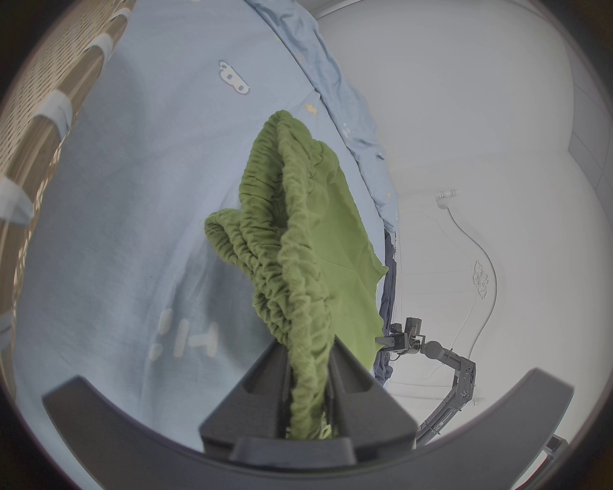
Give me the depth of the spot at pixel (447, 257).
About 858 millimetres

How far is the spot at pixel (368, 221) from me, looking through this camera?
About 519 millimetres

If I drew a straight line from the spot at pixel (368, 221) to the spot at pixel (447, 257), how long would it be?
About 792 millimetres

